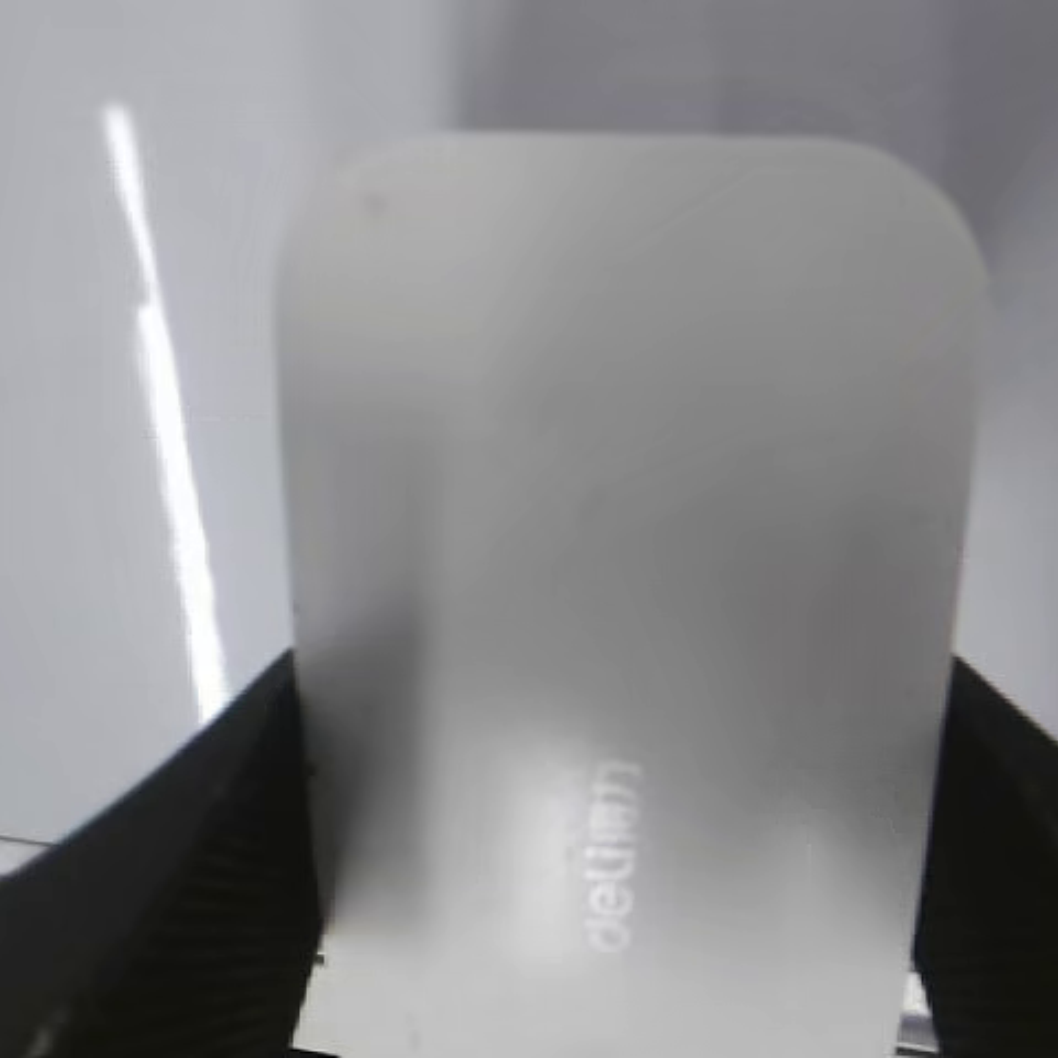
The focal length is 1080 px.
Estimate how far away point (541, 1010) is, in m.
0.116
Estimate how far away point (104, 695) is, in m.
0.233
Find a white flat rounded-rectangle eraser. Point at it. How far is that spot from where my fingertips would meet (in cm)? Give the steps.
Where the fingertips would meet: pixel (611, 715), depth ≈ 12.1 cm
White flat rounded-rectangle eraser: pixel (629, 574), depth ≈ 10.1 cm
Ahead = object depth − fingertip depth = 10.1 − 12.1 = -2.0 cm
Right of the fingertips ≈ 0.2 cm
Down from the fingertips ≈ -1.7 cm
Total distance = √(ahead² + right² + down²) = √((-2.0)² + 0.2² + (-1.7)²) = 2.6 cm
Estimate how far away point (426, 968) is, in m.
0.115
